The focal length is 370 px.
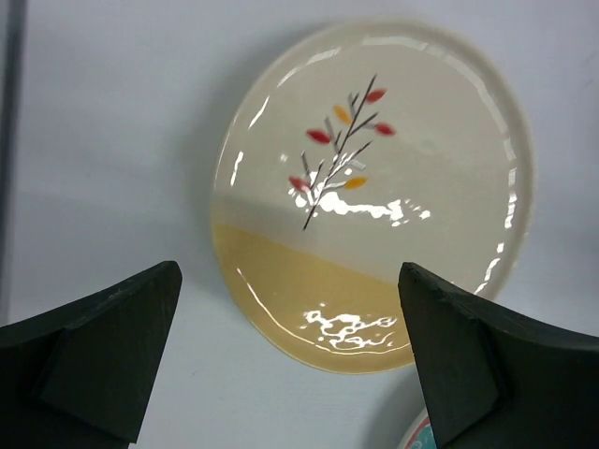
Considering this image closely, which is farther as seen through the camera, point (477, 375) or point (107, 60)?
point (107, 60)

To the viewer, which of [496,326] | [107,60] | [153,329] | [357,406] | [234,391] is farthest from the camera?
[357,406]

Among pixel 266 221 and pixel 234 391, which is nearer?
pixel 266 221

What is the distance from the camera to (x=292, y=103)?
0.20 meters

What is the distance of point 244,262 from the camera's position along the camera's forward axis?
0.21 metres

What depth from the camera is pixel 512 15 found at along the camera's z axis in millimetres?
240

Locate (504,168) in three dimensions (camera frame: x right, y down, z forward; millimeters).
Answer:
(138, -41, 247)

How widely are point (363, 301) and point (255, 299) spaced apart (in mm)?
71

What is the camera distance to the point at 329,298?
22.8cm

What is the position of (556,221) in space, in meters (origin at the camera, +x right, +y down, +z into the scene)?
(0.200, -0.007, 0.285)

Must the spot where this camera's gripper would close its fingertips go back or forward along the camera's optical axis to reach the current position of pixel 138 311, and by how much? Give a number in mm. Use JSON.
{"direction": "back", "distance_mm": 36}

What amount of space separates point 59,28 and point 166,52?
53mm

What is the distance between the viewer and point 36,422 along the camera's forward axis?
0.07 m

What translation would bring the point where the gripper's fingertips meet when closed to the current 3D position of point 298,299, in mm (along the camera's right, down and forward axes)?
(3, 26, 71)

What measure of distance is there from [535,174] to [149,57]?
26.1 centimetres

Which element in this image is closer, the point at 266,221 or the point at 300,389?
the point at 266,221

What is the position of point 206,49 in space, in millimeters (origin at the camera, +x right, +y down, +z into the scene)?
(-54, -101, 204)

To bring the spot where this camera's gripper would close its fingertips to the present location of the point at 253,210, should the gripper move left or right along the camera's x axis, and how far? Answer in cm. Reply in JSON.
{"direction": "left", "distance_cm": 2.2}

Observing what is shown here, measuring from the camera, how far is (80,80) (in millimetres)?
194

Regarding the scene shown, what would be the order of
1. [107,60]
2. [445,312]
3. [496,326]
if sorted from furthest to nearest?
[107,60]
[445,312]
[496,326]

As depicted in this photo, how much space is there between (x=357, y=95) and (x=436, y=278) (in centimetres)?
13.1

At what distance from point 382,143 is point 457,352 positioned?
0.499 ft

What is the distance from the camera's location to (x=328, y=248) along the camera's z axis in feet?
0.74

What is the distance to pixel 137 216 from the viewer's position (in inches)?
8.44

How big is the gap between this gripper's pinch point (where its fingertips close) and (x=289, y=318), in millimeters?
79

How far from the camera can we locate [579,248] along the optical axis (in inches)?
11.66

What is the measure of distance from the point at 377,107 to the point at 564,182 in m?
0.17
